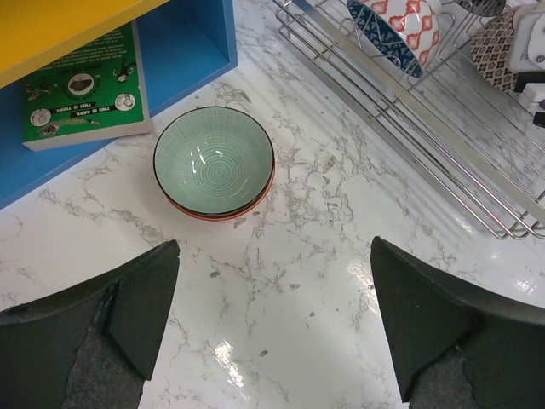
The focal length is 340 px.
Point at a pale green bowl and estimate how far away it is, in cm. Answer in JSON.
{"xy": [215, 153], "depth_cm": 36.2}
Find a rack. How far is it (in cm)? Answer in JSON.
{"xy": [472, 117], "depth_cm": 42.9}
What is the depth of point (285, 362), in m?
0.333
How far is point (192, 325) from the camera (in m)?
0.339
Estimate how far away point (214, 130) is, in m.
0.348
